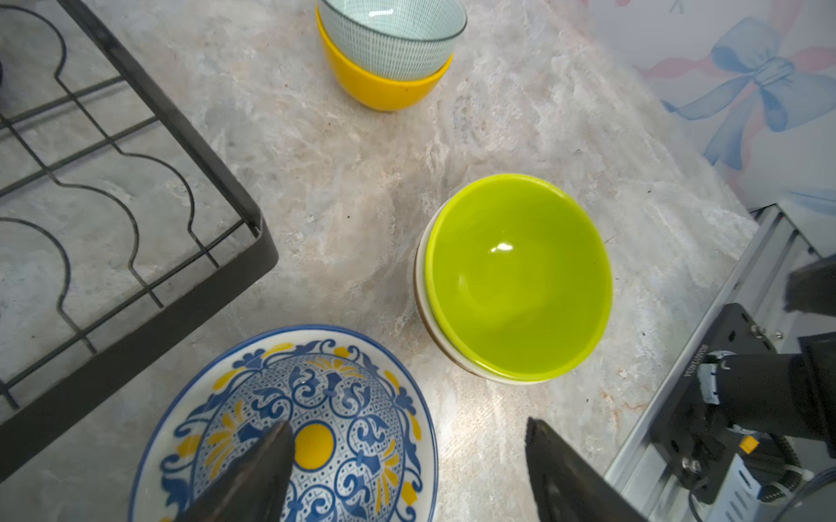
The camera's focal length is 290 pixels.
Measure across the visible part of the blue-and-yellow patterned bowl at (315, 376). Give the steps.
Real size ≈ 11.8 cm
Edge pixels: (159, 423), (431, 423)
Size in pixels = 431 - 159 = 272 px
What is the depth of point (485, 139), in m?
0.295
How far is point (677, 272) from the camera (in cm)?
31.4
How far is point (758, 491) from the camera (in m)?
0.267
